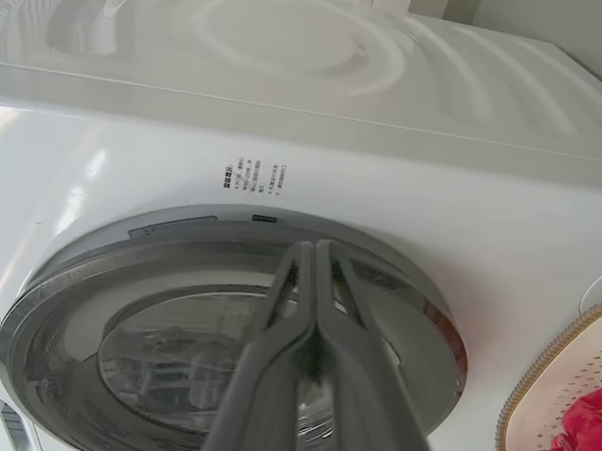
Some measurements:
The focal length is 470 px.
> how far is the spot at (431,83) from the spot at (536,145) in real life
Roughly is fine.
About 129 mm, straight-line.
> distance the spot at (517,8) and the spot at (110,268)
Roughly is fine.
Around 890 mm.
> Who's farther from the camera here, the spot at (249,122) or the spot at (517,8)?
Looks like the spot at (517,8).
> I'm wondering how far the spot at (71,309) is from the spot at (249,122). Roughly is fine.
Somewhere around 242 mm.
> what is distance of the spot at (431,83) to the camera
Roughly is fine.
493 mm or so.
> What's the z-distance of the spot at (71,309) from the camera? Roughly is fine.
Its depth is about 437 mm.
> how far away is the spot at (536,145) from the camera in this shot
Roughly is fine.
425 mm from the camera.
